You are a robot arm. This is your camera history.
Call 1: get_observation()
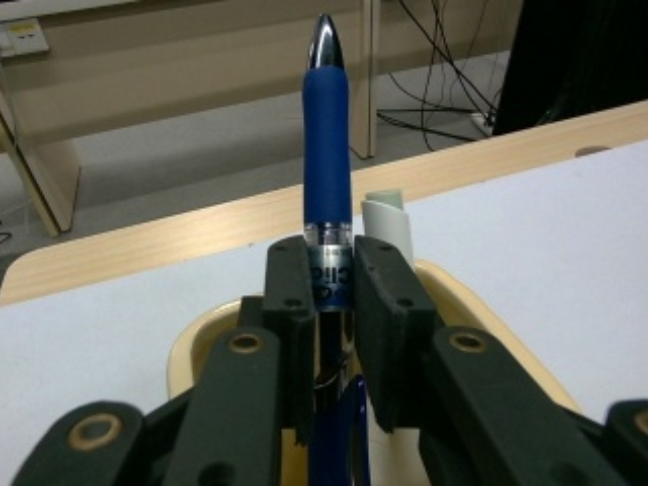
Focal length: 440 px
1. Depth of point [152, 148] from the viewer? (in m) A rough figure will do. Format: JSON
{"estimate_m": 2.1}
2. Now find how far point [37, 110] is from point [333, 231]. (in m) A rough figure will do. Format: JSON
{"estimate_m": 1.5}
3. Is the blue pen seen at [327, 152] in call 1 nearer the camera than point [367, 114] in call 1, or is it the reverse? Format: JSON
{"estimate": "blue pen seen at [327, 152] in call 1"}
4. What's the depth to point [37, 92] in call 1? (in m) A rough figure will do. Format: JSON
{"estimate_m": 1.3}
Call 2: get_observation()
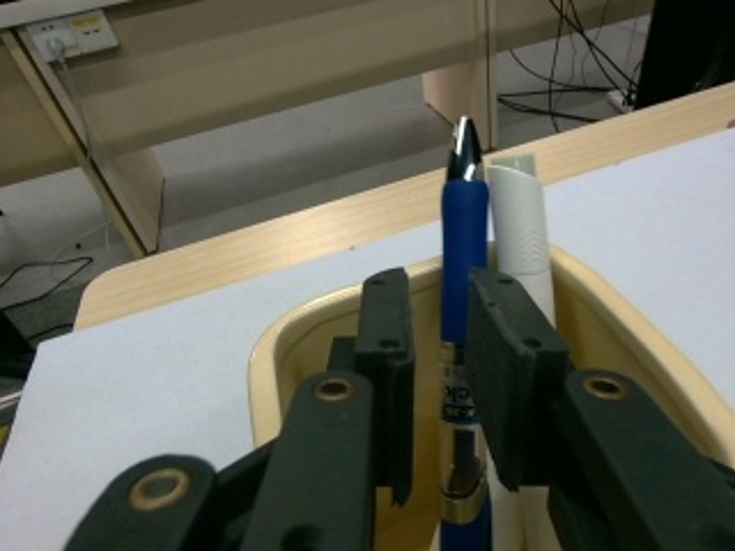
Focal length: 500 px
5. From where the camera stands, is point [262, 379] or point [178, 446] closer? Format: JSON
{"estimate": "point [262, 379]"}
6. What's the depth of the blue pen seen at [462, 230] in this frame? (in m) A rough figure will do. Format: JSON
{"estimate_m": 0.1}
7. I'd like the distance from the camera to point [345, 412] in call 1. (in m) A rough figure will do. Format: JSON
{"estimate_m": 0.1}
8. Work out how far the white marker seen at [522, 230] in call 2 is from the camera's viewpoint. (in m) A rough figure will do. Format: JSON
{"estimate_m": 0.1}
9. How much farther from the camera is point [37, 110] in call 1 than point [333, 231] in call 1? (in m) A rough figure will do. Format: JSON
{"estimate_m": 1.2}
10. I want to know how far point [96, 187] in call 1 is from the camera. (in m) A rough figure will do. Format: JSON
{"estimate_m": 1.8}
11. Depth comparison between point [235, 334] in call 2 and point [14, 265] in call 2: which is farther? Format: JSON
{"estimate": "point [14, 265] in call 2"}
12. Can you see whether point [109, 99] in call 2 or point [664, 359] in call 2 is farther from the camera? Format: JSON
{"estimate": "point [109, 99] in call 2"}
